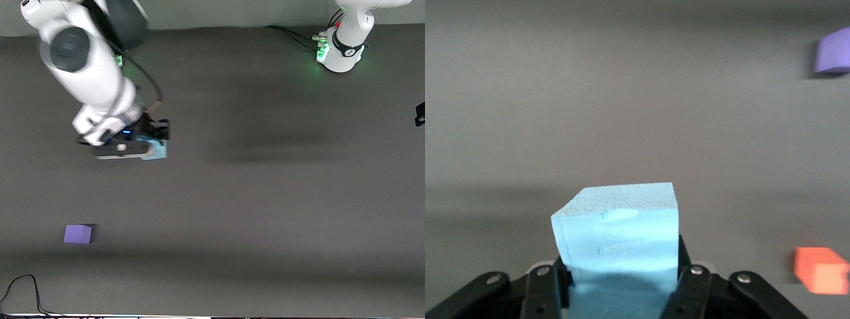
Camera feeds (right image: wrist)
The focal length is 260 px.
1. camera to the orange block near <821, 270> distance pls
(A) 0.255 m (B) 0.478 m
B
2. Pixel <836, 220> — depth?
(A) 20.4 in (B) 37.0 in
A
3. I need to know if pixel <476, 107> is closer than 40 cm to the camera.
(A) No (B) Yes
A
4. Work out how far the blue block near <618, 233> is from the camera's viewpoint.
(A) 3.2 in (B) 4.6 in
B
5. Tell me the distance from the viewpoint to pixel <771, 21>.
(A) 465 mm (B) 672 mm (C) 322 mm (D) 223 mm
A
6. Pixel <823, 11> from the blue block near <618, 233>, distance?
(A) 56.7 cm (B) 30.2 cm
A
